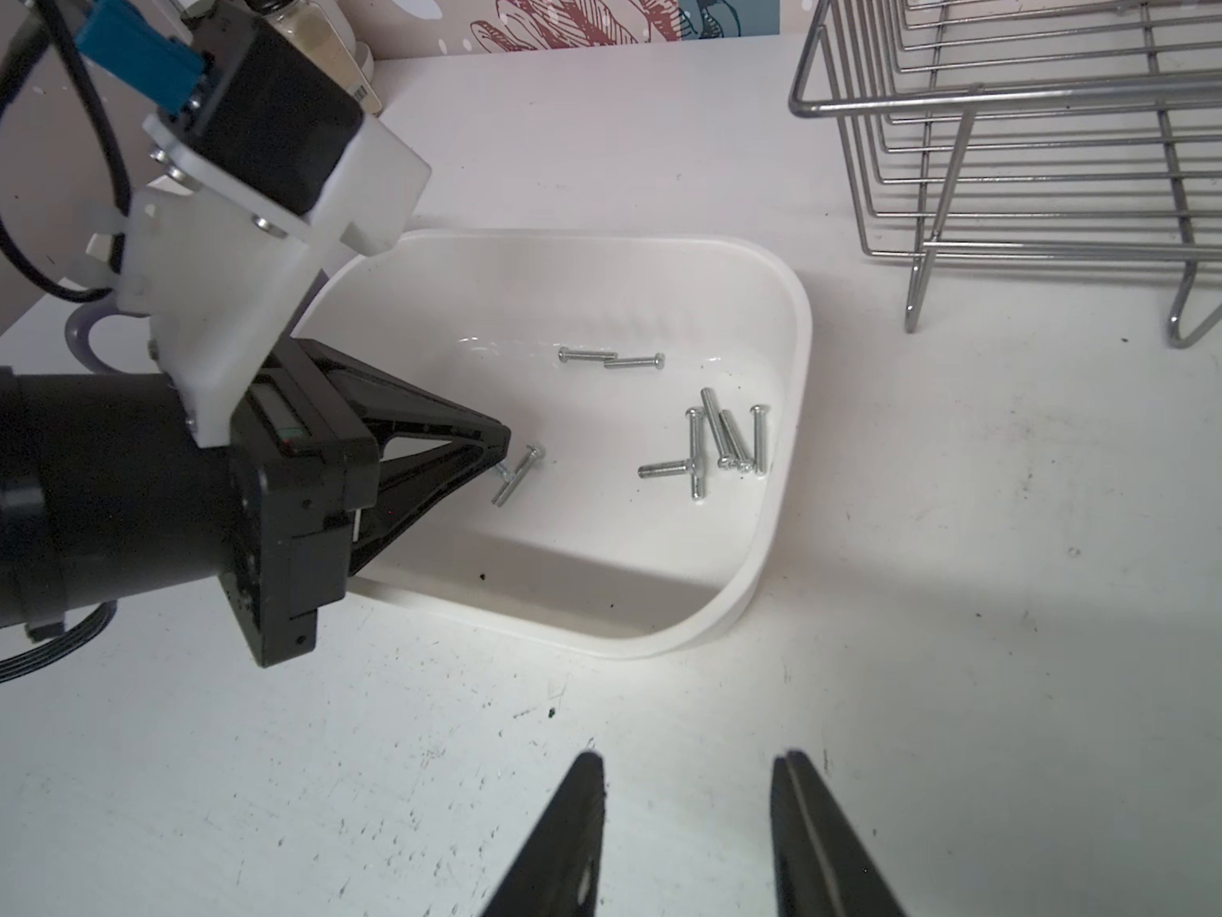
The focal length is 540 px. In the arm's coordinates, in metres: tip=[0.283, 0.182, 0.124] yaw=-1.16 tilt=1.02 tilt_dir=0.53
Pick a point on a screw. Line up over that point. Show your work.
Screw: pixel (504, 494)
Where the gripper would land: (742, 801)
Error right in the image ≈ -0.114 m
Error up in the image ≈ 0.125 m
Image right, in the arm's axes = (cos(yaw), sin(yaw)) = (cos(-1.16), sin(-1.16)) = (0.399, -0.917)
Image up, in the arm's axes = (-sin(yaw), cos(yaw)) = (0.917, 0.399)
Move = error right × image right + error up × image up = -0.114 × (0.399, -0.917) + 0.125 × (0.917, 0.399) = (0.069, 0.154) m
Target = tip + move = (0.283, 0.182) + (0.069, 0.154) = (0.352, 0.336) m
Length of the move = √(0.069² + 0.154²) = 0.169 m
Lined up before the move (within 0.02 m)? 0.169 ≥ 0.02, so no
